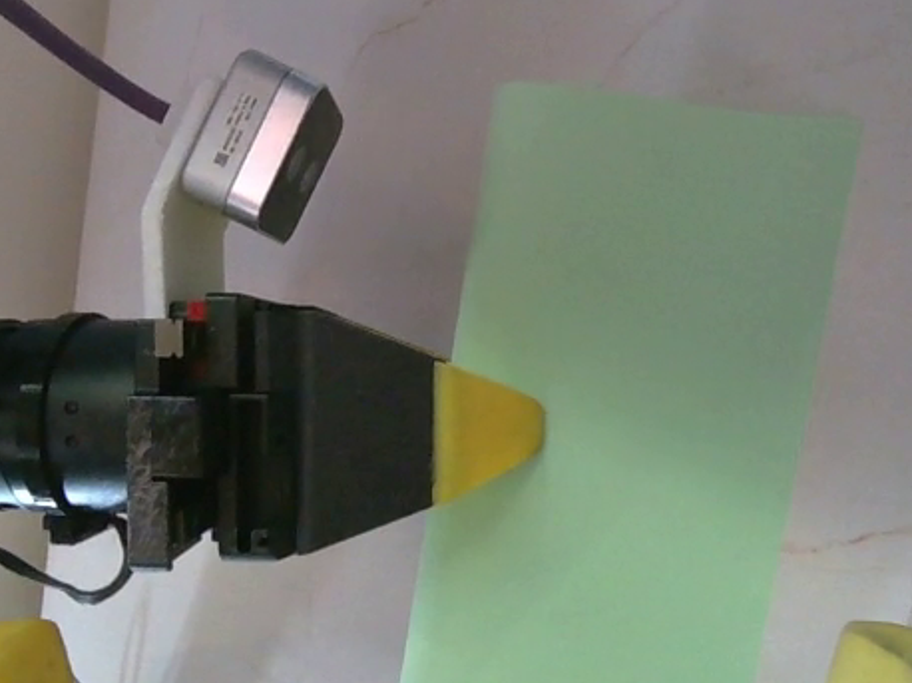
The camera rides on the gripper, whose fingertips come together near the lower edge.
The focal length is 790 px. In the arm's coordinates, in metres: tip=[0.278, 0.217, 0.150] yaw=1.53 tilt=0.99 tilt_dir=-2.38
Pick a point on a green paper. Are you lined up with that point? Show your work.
Green paper: pixel (648, 283)
Spot straight below the gripper: (877, 584)
Offset right in the picture ~ -0.058 m
Offset up in the picture ~ 0.085 m
Picture right, in the arm's axes = (cos(yaw), sin(yaw)) = (cos(1.53), sin(1.53)) = (0.041, 0.999)
Picture up, in the arm's axes = (-sin(yaw), cos(yaw)) = (-0.999, 0.041)
Move = offset right * picture right + offset up * picture up = -0.058 * (0.041, 0.999) + 0.085 * (-0.999, 0.041) = (-0.087, -0.054) m
New position = tip + move = (0.278, 0.217) + (-0.087, -0.054) = (0.191, 0.163) m
Distance to move = sqrt((-0.087)**2 + (-0.054)**2) = 0.102 m
Lined up (within 0.02 m)? 0.102 >= 0.02, so no
